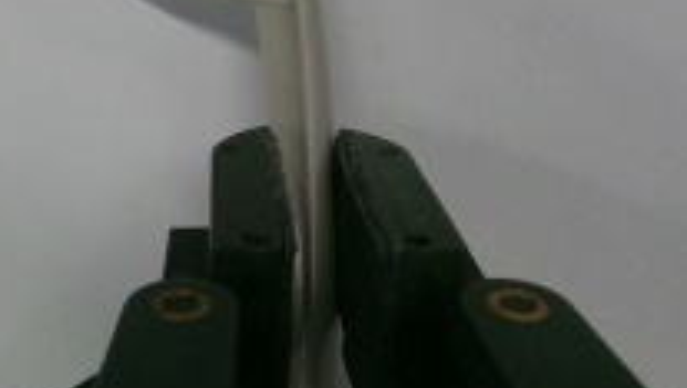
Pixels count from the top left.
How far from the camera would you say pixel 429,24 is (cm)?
approximately 12.0 centimeters
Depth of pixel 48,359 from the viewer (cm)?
approximately 8.6 centimeters
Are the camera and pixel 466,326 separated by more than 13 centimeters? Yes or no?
no
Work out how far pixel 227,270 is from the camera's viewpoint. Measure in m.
approximately 0.074 meters
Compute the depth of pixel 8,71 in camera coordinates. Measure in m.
approximately 0.093 meters
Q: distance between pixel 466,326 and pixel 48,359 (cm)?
approximately 5.0 centimeters
